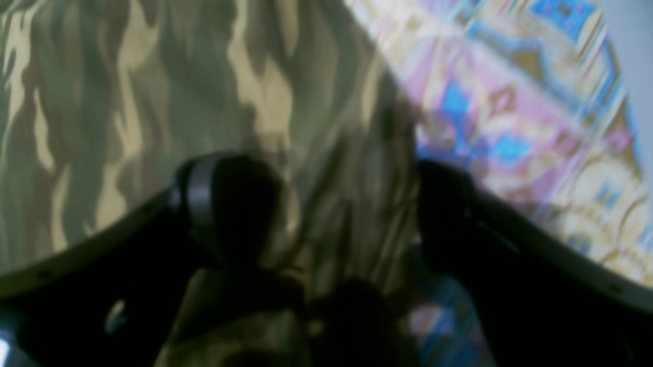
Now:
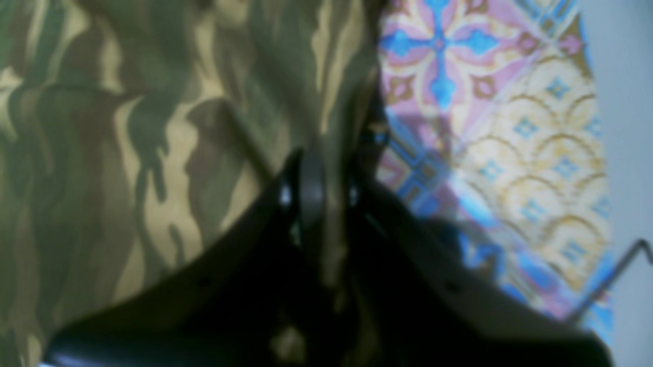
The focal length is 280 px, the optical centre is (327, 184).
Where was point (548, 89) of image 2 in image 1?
[597, 198]
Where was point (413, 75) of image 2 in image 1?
hidden
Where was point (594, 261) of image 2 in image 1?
out of view
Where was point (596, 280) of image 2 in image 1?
out of view
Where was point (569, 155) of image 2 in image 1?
[629, 275]
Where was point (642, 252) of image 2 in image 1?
out of view
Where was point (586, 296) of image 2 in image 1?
out of view
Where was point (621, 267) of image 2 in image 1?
out of view
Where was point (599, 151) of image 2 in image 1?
out of view
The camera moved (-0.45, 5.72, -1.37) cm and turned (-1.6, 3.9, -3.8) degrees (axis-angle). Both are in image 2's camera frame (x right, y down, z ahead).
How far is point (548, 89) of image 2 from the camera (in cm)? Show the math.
In image 1: (597, 198)
Lens distortion: small
Corrected for the turn = (597, 198) rotated by (1.6, -3.9, 3.8) degrees = (561, 206)
Shift in y = 206 - 89 = 117 px
Pixels from centre = 206 - 184 = 22 px
Depth = (focal length × move down - pixels from centre × move ahead) / shift = (280 × 5.72 - 22 × (-1.37)) / 117 = (1601.6 - (-30.14)) / 117 = 1631.74 / 117 = 13.9 cm
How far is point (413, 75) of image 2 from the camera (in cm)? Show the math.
In image 1: hidden, so can't triangulate
Depth by eye ≈ 13.4 cm
